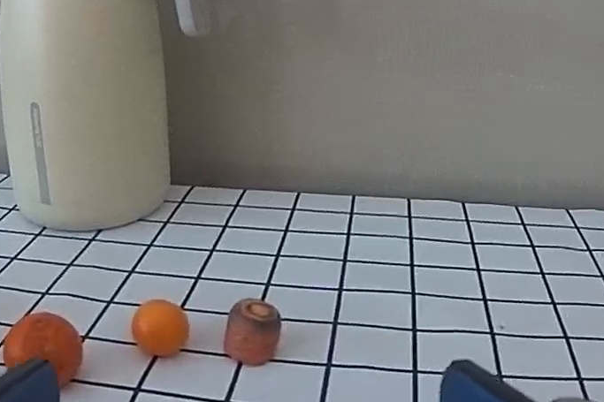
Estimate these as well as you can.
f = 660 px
- What's the minimum gripper opening that fits around the smaller orange at [159, 322]?
- approx. 3.2 centimeters
- Which is nearer to the camera, would you say: the smaller orange at [159, 322] or the cream thermos jug?
- the smaller orange
- Distance, the cream thermos jug at [80, 39] to the smaller orange at [159, 322]?
- approx. 21.9 centimeters
